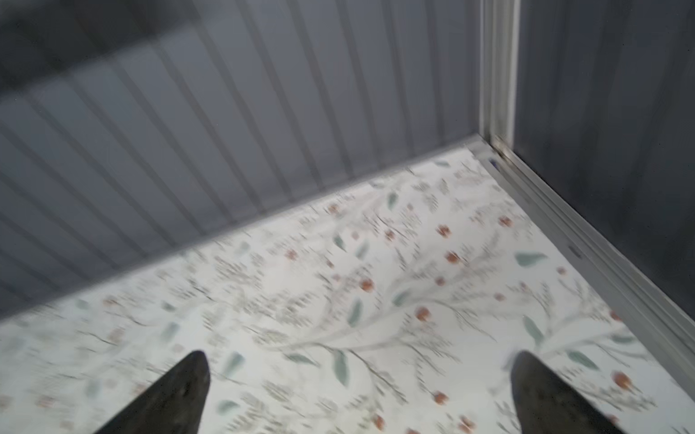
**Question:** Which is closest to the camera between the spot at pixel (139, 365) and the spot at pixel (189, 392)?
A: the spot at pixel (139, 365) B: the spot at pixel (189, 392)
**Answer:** B

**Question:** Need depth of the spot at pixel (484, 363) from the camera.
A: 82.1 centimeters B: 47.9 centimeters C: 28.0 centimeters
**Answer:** C

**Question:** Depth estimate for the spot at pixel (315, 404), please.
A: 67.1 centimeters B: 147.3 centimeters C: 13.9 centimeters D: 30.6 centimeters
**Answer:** D

